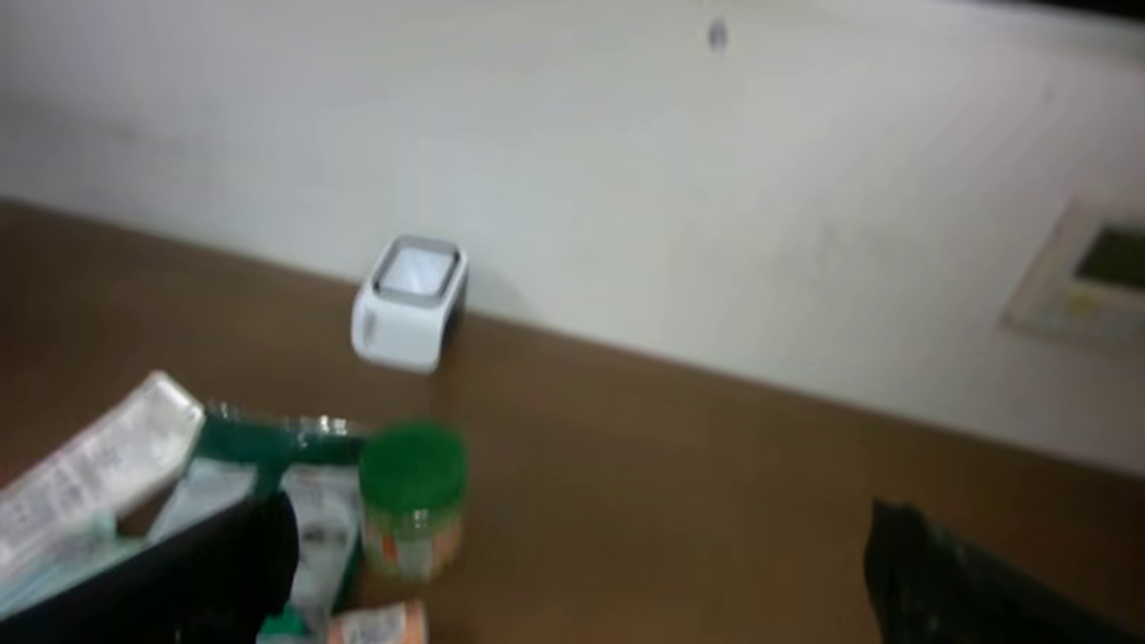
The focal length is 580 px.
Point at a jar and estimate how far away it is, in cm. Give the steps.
Location: (412, 471)
Edges: (413, 423), (413, 580)
Apparent size = 580 − 423 = 157 px
Physical size ≈ 10.2 cm
Depth = focal length × physical size / apparent size = 580 × 10.2 / 157 = 37.7 cm
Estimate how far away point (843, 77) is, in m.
0.51
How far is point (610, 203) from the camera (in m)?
0.60
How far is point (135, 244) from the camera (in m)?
0.72
